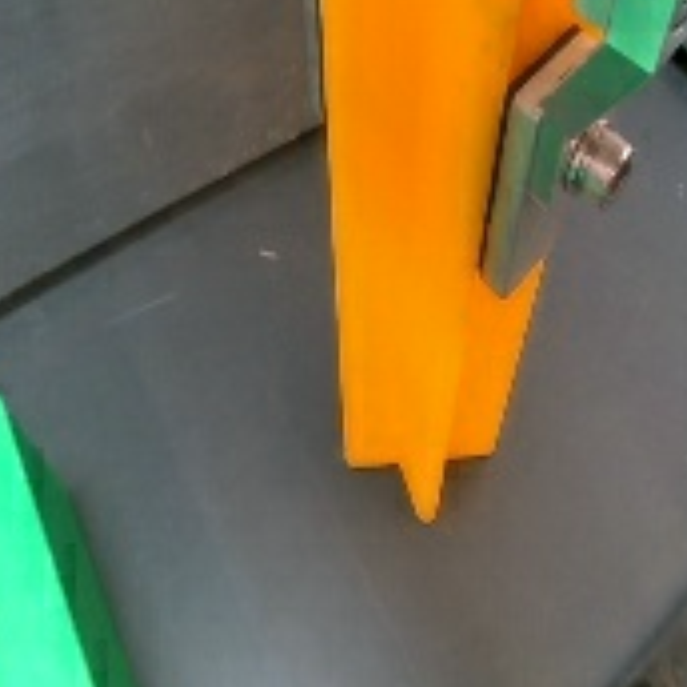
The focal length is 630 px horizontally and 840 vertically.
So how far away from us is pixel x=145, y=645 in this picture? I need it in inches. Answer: 7.9 in
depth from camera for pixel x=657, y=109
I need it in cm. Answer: 29.8 cm
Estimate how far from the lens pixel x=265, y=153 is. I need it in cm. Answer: 28.2 cm
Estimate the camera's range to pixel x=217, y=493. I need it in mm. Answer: 222 mm
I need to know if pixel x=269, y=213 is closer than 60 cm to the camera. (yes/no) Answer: yes
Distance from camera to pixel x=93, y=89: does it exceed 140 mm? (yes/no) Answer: yes
